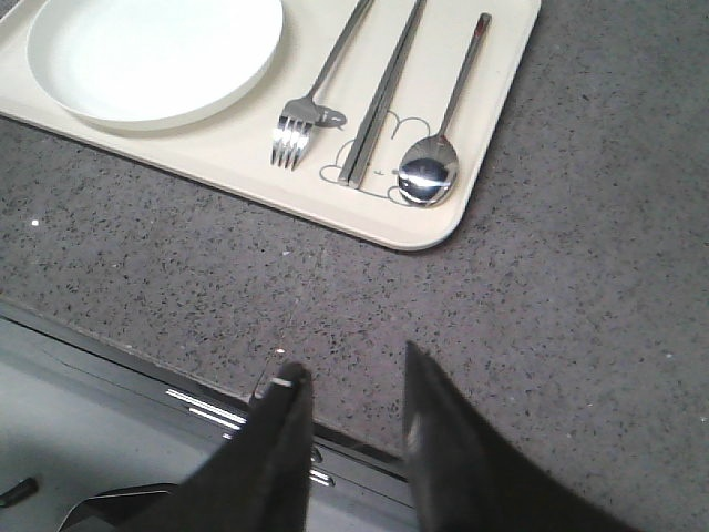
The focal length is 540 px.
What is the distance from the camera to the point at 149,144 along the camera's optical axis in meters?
0.371

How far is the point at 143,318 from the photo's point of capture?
311mm

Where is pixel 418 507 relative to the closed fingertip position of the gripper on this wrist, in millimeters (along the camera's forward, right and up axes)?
(-11, 10, -17)

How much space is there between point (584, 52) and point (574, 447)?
283mm

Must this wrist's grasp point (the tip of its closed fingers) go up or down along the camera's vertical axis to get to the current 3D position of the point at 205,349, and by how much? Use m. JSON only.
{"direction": "down", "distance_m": 0.021}

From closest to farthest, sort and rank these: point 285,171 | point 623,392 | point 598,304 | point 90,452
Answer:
point 623,392
point 598,304
point 285,171
point 90,452

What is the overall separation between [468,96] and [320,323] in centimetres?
19.5

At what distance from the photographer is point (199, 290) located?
319 millimetres

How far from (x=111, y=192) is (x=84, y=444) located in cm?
92.2

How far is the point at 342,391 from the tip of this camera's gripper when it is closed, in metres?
0.178

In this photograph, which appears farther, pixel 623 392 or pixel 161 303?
pixel 161 303

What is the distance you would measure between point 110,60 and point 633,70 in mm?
381

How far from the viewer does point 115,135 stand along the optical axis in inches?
14.72

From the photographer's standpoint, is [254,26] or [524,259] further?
[254,26]

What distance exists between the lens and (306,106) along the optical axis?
14.55 inches

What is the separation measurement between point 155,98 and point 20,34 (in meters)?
0.136

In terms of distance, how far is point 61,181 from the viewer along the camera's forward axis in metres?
0.359

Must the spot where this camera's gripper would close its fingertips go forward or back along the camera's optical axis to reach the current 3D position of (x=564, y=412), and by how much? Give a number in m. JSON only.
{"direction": "forward", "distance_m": 0.165}

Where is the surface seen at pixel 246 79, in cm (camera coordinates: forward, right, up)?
(37.1, -7.1, 11.8)

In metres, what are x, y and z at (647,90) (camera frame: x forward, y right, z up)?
(0.385, 0.207, 0.114)

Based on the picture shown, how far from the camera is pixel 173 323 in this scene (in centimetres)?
30.9

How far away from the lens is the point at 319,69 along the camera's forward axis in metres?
0.401

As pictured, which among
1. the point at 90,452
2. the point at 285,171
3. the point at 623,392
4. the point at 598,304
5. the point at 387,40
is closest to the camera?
the point at 623,392

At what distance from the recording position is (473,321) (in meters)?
0.306

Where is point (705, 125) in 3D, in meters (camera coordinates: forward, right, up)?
(0.368, 0.237, 0.085)

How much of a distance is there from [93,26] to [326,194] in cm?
24.1
